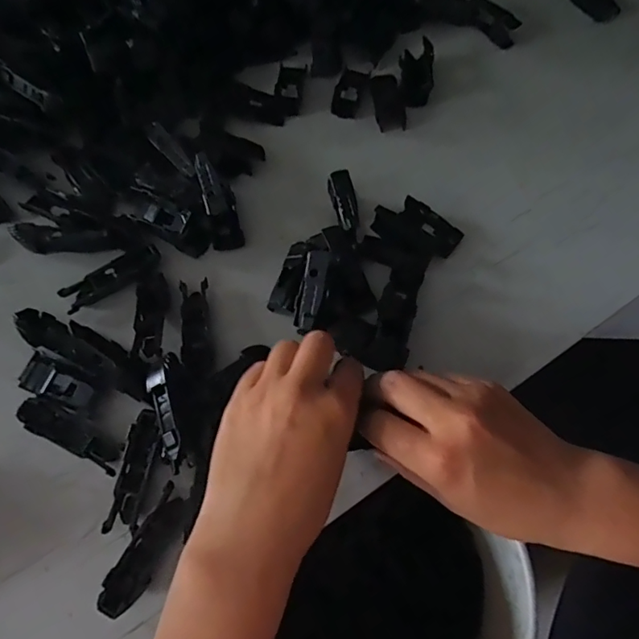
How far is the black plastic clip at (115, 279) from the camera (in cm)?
35.5
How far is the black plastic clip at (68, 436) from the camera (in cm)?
31.3
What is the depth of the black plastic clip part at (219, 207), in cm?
36.8
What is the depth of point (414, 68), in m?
0.423
